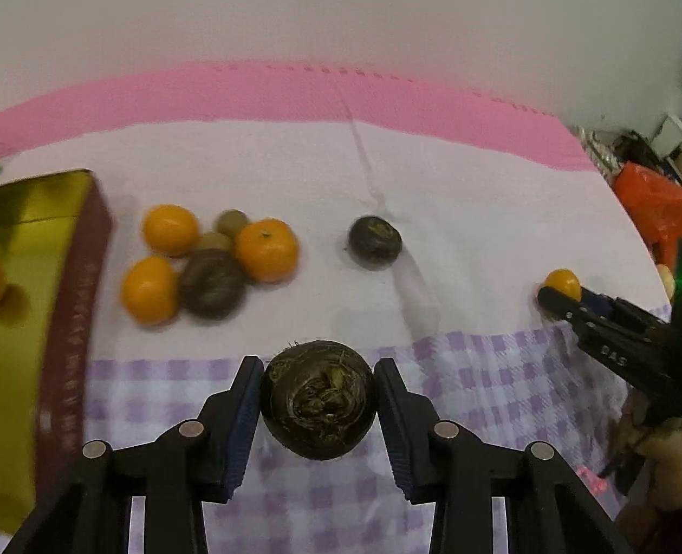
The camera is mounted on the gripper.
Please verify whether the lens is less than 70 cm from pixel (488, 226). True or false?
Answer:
True.
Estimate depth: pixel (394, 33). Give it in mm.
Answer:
Maybe 374 mm.
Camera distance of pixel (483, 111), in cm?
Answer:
It's about 42.9 cm away.
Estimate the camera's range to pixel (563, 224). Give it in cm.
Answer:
It's about 32.6 cm away.
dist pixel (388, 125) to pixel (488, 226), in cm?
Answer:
It comes to 16.3 cm.
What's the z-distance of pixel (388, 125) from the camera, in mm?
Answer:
The camera is 352 mm from pixel (388, 125).
